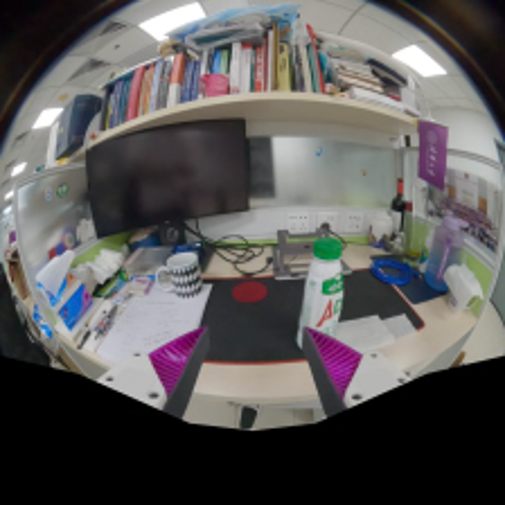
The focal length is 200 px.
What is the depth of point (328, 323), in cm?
27.1
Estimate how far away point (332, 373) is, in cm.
8.4
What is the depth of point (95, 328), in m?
0.33
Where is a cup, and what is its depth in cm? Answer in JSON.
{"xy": [183, 269], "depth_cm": 42.6}
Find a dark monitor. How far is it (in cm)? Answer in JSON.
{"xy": [174, 172], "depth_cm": 54.5}
